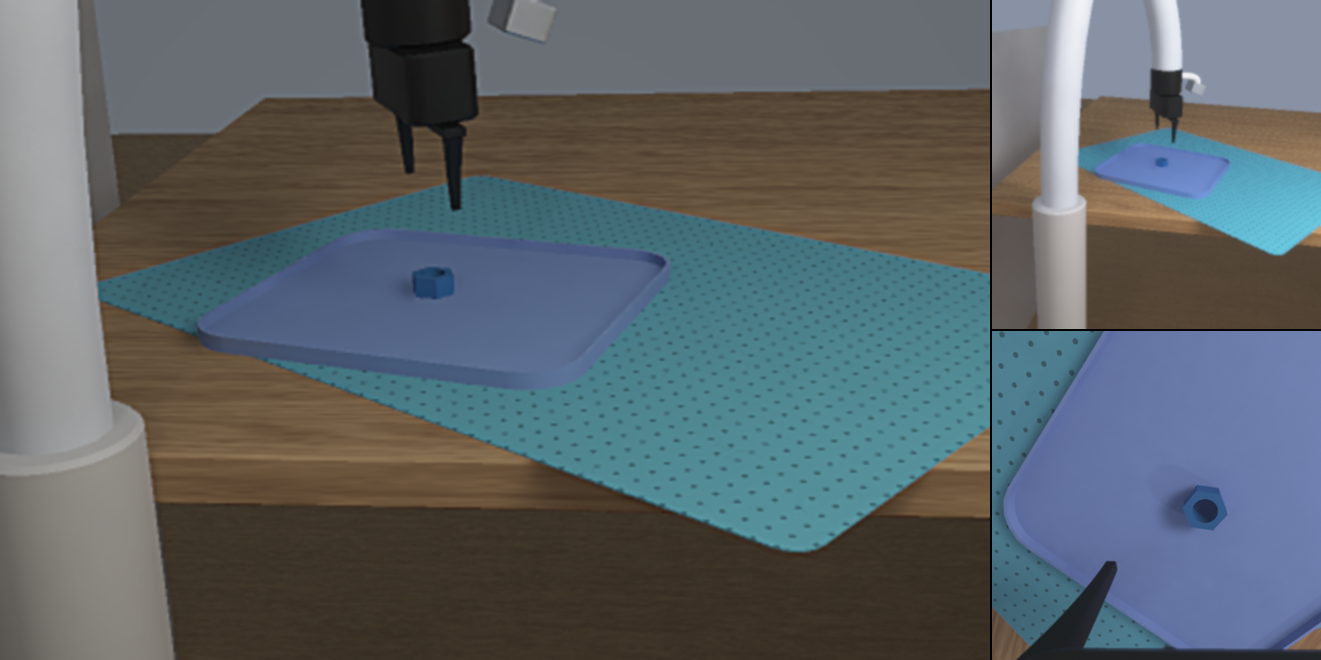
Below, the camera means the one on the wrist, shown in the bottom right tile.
Is the spot at (1094, 511) less than 99 mm away from where the picture was taken?
no
Is the spot at (1234, 571) less than 100 mm away from where the picture was taken?
no
Is the nut near (1204, 519) less than 85 mm away from where the picture was taken?
no
Is the tray near (1257, 431) less than 90 mm away from where the picture was taken?
no
Is the spot at (1003, 396) less than 300 mm away from where the picture was taken?
yes
Is the spot at (1074, 477) less than 250 mm away from where the picture was taken?
yes
So how far away from us is the spot at (1179, 548) in this picture (mm)? No need to be exact. Number only.
185
